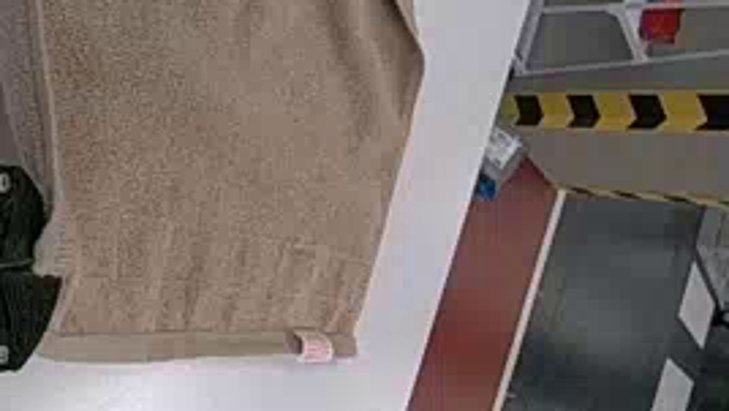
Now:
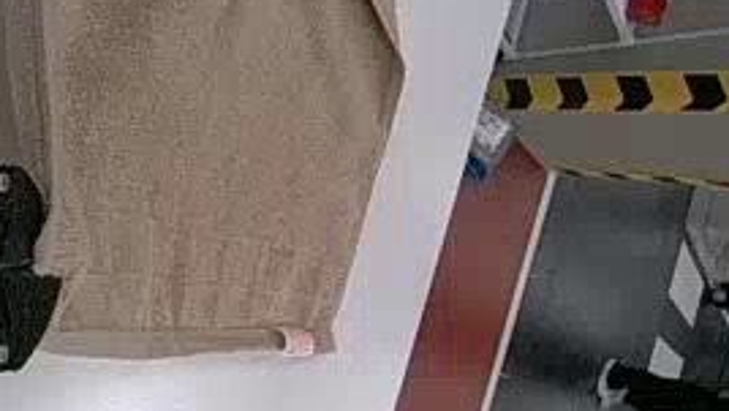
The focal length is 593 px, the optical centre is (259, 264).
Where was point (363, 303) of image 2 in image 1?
[370, 328]
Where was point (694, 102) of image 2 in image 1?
[708, 121]
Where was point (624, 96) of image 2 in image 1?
[636, 115]
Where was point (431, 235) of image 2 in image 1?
[442, 257]
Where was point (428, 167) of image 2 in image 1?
[441, 186]
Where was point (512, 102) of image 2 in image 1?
[522, 118]
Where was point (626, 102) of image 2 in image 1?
[639, 120]
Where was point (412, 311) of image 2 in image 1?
[421, 336]
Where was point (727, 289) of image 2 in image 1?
out of view
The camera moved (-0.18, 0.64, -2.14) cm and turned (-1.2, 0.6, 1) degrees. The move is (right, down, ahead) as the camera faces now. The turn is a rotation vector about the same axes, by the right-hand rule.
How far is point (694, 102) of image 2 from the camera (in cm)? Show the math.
In image 1: (708, 121)
Lens distortion: small
Without the rotation = (708, 121) rotated by (1.2, -0.6, -1) degrees = (698, 101)
Shift in x = 698 - 694 = 4 px, too small to triangulate
Estimated depth ≈ 180.4 cm
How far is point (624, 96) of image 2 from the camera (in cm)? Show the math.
In image 1: (636, 115)
Lens distortion: small
Without the rotation = (636, 115) rotated by (1.2, -0.6, -1) degrees = (627, 96)
Shift in x = 627 - 624 = 3 px, too small to triangulate
Estimated depth ≈ 193.4 cm
